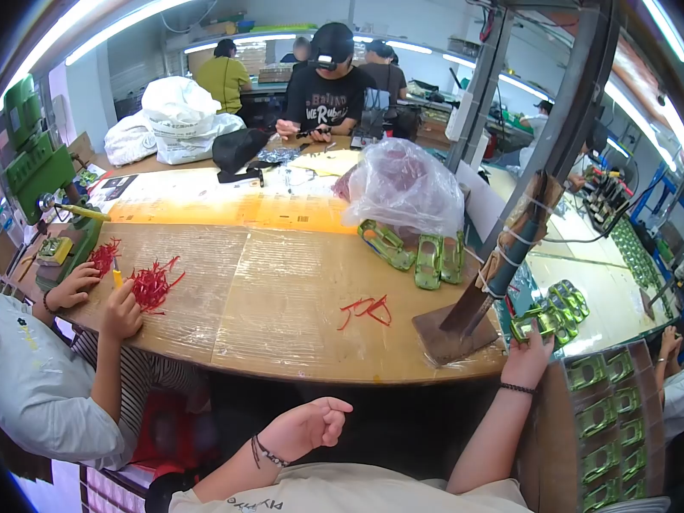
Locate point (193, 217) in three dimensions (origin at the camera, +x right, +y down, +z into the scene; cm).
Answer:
(-37.3, -10.0, 58.0)

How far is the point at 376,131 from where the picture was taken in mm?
714

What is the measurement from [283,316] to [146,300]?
29.2cm

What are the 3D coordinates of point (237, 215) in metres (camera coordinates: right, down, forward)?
(-0.253, -0.100, 0.596)

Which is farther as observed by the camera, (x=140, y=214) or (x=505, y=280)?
(x=140, y=214)

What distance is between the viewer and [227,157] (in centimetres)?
69.3

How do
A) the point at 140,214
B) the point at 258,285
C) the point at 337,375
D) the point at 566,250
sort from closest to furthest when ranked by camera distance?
the point at 337,375, the point at 258,285, the point at 140,214, the point at 566,250

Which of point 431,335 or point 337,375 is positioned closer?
point 337,375

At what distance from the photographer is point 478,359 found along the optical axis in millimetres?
392

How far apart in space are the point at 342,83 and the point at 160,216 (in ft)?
2.945

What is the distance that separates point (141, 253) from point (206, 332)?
0.960 ft

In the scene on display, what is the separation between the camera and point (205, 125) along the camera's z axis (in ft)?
2.232

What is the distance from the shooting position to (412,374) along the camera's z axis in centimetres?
37.6

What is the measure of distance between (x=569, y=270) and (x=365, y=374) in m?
0.707

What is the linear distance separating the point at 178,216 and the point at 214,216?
11.2 cm

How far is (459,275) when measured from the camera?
52.3 cm

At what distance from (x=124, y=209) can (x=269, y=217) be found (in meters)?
0.511

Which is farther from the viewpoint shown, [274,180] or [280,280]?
[274,180]

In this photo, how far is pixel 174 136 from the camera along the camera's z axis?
653mm

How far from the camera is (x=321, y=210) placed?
0.627m

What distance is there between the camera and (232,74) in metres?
1.550

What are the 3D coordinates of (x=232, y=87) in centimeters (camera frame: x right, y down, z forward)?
(-87.9, -132.8, 162.6)

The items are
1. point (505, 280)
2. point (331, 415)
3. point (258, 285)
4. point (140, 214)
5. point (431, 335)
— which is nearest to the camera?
point (505, 280)
